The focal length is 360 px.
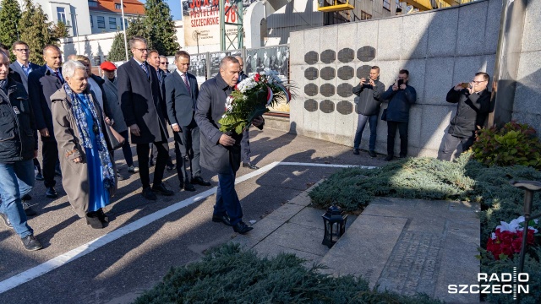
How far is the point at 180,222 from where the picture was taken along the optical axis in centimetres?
470

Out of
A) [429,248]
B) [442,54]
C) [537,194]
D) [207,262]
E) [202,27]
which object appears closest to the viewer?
[207,262]

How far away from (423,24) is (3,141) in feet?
24.4

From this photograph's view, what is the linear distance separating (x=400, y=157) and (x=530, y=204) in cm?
589

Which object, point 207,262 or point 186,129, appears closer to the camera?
point 207,262

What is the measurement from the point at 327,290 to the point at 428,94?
6.30 m

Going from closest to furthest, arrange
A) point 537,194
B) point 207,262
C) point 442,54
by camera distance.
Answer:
point 207,262, point 537,194, point 442,54

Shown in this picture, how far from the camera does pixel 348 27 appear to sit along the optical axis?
8.84m

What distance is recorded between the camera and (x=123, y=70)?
520 centimetres

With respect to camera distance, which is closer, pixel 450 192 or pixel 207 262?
pixel 207 262

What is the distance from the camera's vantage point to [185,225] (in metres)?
4.63

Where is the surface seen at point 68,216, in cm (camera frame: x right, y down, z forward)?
(-270, 87, 488)

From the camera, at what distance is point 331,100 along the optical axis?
9.55 meters

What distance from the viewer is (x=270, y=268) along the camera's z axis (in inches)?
102

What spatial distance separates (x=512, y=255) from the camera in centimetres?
300

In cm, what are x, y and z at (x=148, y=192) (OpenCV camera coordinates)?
(-184, 61, 549)

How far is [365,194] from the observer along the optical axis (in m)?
4.77

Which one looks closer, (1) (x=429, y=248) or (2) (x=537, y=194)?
(1) (x=429, y=248)

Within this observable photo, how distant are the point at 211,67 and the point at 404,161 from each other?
10191 mm

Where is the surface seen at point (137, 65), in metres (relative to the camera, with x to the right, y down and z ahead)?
(-1.94, -1.26, 5.29)

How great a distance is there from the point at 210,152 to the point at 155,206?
5.36ft

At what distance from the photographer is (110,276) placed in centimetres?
346

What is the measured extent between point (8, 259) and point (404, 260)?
12.9 ft
